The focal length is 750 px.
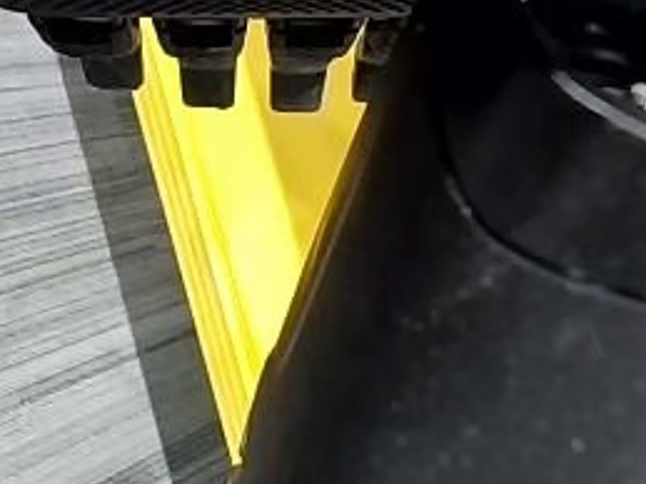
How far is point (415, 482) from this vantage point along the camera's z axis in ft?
0.282

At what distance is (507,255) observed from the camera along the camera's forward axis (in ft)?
0.238

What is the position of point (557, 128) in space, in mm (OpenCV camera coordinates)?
(20, -10, 65)

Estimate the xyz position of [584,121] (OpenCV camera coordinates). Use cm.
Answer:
(2.2, -1.0, 6.4)

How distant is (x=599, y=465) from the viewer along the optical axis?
0.271 ft

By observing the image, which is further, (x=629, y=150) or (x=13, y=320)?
(x=13, y=320)

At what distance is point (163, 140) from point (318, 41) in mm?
523

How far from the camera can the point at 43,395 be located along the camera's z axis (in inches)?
27.59

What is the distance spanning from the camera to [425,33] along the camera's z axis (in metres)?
0.073

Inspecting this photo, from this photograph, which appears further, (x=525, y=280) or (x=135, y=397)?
(x=135, y=397)

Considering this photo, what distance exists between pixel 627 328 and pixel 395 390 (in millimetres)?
23

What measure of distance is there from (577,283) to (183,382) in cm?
76.3

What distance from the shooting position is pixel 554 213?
0.069 m

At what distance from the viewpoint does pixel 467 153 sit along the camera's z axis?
0.070 meters

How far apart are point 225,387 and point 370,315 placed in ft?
1.911

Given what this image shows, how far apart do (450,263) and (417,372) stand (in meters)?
0.013

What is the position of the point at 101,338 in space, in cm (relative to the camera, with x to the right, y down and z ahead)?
(-21.9, 9.3, 74.1)

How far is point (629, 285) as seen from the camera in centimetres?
7.2

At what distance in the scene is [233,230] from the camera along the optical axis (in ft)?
2.060
